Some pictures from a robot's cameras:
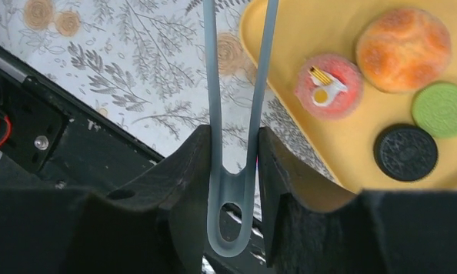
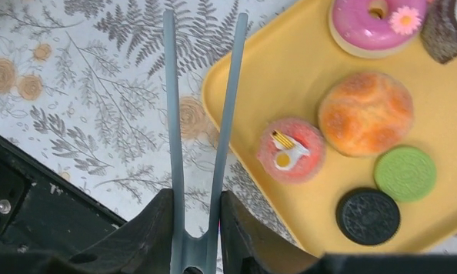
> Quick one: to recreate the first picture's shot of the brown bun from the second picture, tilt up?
no
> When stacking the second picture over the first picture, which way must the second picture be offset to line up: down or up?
up
